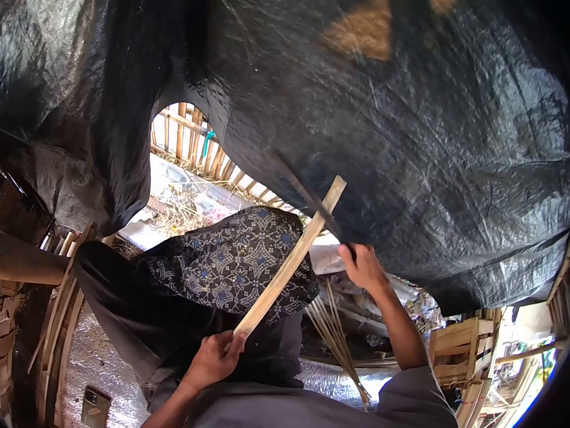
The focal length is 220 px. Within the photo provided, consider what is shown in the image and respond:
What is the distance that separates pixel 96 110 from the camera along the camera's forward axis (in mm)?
245

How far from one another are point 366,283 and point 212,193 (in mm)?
1027

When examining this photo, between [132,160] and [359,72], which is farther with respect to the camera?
[132,160]

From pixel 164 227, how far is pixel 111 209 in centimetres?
53.1

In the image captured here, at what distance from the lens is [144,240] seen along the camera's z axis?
35.52 inches

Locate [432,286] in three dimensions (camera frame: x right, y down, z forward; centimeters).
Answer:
(88.5, 42.9, 102.8)

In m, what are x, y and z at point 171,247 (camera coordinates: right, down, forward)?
(-0.293, 0.090, 0.512)

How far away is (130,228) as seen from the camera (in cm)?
90.1

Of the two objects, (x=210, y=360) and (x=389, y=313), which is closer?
(x=210, y=360)

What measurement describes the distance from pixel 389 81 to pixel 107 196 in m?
0.76

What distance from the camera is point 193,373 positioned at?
0.24m

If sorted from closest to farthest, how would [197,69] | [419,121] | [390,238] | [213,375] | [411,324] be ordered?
[213,375] < [411,324] < [419,121] < [197,69] < [390,238]

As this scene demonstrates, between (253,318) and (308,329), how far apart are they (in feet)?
3.21

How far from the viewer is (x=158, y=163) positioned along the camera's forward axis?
110.2cm

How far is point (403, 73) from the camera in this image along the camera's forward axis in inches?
13.14

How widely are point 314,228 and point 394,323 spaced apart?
0.25 metres

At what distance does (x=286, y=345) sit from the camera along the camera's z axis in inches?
15.02

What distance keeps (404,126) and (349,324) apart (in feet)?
4.01

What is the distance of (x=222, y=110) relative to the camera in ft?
1.91

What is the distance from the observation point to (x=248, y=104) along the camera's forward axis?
1.664 feet

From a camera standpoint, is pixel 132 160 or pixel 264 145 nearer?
pixel 132 160

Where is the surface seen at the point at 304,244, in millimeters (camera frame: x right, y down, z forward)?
(35, 54, 389)

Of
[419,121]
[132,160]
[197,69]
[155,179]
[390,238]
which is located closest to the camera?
[419,121]
